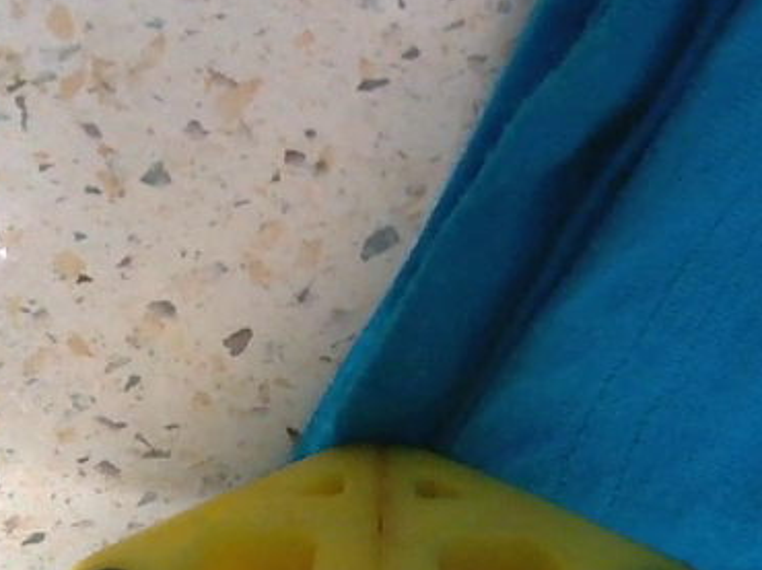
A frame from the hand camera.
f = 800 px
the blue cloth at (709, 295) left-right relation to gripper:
right
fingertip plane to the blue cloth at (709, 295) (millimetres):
6
